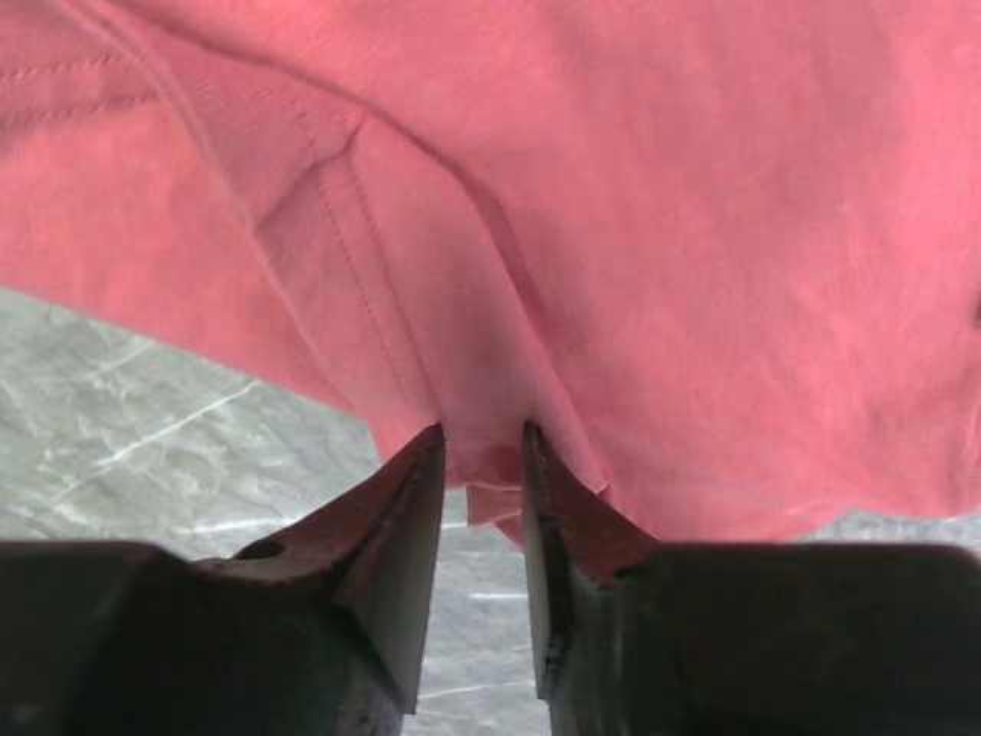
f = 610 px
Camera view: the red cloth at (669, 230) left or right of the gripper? right
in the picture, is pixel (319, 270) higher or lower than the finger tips higher
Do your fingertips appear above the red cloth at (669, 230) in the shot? no
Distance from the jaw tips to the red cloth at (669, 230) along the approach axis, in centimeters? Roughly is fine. 3 cm
